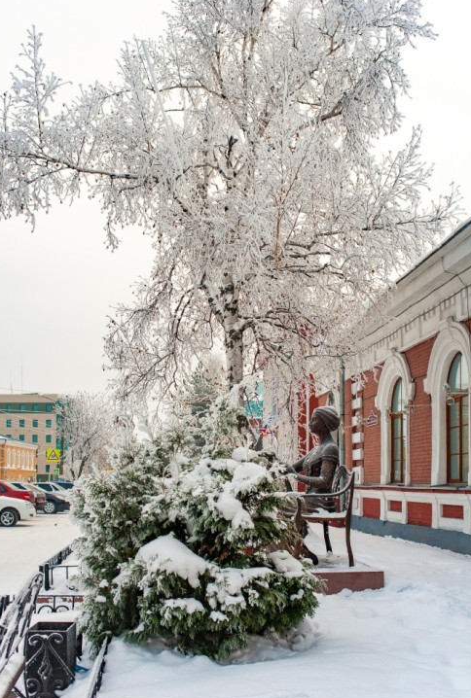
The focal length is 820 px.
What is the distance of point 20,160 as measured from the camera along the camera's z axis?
38.3 ft

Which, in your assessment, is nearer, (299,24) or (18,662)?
(18,662)

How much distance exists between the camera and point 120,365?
12396 millimetres

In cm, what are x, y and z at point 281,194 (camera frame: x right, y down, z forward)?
(59, -198, 1048)

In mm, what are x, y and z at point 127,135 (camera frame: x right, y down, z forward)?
(-1540, -3059, 11685)

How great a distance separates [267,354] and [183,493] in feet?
26.6

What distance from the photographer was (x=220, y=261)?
11229mm

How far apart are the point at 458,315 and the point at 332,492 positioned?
4.88 m

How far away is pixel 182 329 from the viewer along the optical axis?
1292cm

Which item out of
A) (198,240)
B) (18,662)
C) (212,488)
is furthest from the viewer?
(198,240)

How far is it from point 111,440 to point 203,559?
1.36m

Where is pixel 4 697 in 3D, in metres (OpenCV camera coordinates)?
(-1.01, 1.52, 3.57)

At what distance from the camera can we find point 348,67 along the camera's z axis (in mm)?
12320

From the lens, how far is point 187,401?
6.62 metres

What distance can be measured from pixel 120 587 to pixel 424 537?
31.4 ft

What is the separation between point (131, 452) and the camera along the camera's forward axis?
19.3 ft

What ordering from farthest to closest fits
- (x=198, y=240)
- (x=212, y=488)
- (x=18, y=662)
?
1. (x=198, y=240)
2. (x=212, y=488)
3. (x=18, y=662)

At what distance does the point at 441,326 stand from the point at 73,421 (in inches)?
2139

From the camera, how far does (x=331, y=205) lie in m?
11.3

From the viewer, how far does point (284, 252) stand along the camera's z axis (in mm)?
11320

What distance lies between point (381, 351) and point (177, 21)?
310 inches

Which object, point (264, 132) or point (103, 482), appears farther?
point (264, 132)

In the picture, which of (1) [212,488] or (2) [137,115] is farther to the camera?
(2) [137,115]
